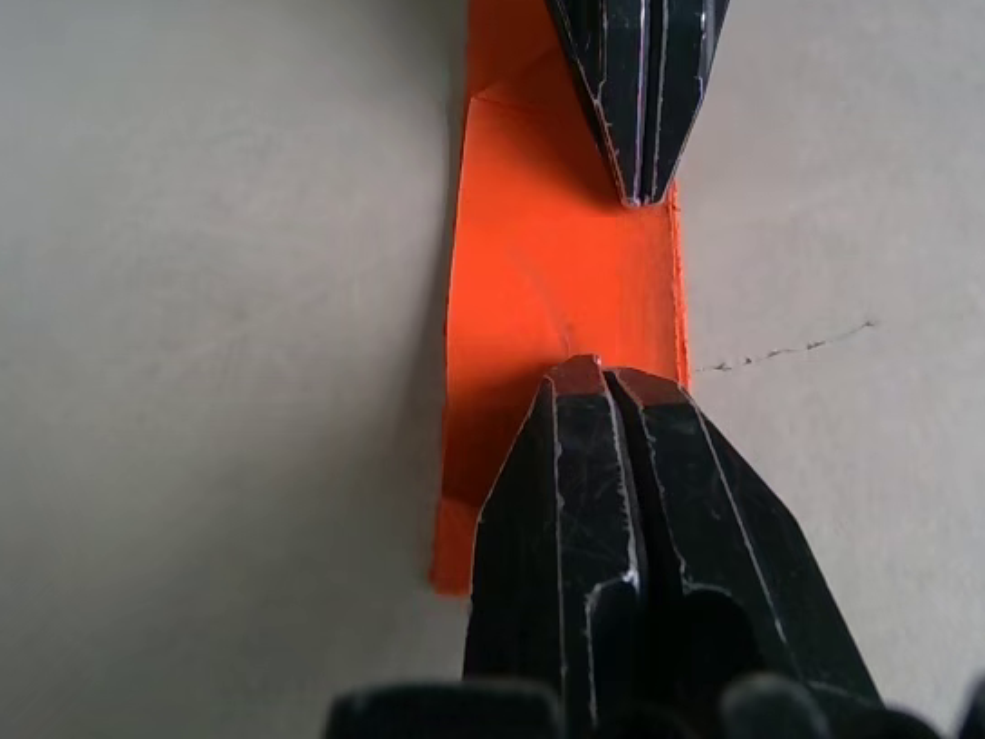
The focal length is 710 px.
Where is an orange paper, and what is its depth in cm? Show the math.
Location: (564, 272)
Opposite edges: (456, 229), (678, 242)
Apparent span = sqrt((678 - 456)**2 + (242 - 229)**2) = 222 px
Real span ~ 3.7 cm
Depth = focal length * real span / apparent span = 710 * 3.7 / 222 = 11.8 cm
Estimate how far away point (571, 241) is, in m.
0.12
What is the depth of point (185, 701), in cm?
8.4
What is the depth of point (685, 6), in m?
0.11
